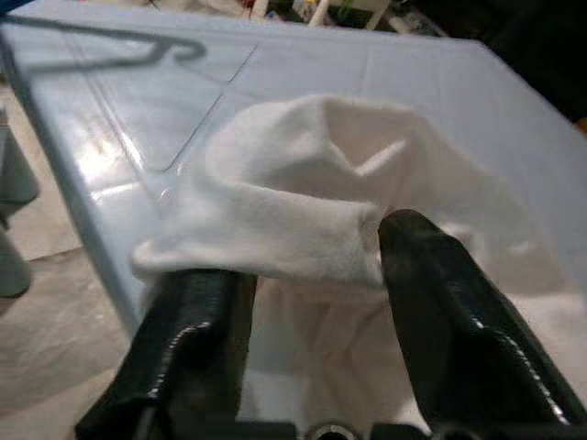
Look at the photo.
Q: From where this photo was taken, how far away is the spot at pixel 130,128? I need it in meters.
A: 0.222
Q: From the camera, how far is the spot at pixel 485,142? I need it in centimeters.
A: 44.3
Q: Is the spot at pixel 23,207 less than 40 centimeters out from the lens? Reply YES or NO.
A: NO
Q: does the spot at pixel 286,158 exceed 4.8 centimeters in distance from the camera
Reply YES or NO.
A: YES
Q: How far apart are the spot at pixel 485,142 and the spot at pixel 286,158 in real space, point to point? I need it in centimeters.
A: 43.2
